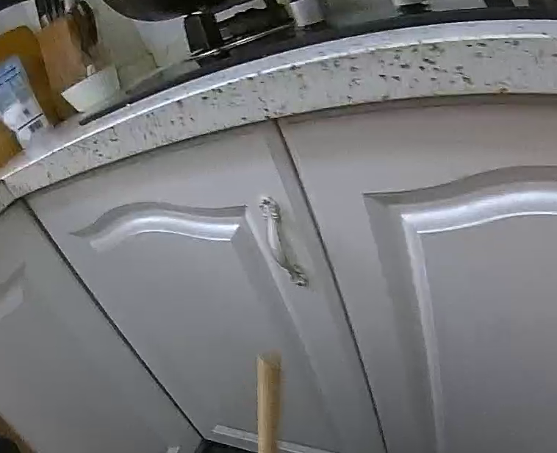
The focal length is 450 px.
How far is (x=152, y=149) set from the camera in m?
0.455

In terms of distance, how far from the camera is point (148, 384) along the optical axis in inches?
31.63

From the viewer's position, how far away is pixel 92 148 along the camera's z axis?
1.517 ft

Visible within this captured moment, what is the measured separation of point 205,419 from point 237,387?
0.687 feet

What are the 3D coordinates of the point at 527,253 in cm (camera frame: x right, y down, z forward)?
(21.1, 0.9, 34.7)

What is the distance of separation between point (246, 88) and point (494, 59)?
185mm

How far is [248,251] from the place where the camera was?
49.6cm

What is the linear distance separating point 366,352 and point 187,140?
1.019 ft

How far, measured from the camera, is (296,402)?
65.1 cm

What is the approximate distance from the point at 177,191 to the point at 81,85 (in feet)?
1.446

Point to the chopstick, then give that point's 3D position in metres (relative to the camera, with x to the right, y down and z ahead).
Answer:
(267, 431), at (-0.003, 0.058, 0.119)

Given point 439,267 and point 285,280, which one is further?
point 285,280

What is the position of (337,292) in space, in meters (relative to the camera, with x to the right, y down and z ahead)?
(0.064, 0.070, 0.484)

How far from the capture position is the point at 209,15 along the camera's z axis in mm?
573

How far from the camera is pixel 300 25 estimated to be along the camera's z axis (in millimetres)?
425

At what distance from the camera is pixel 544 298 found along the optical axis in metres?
0.361

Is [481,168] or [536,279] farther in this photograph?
[536,279]

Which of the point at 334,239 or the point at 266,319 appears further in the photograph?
the point at 266,319
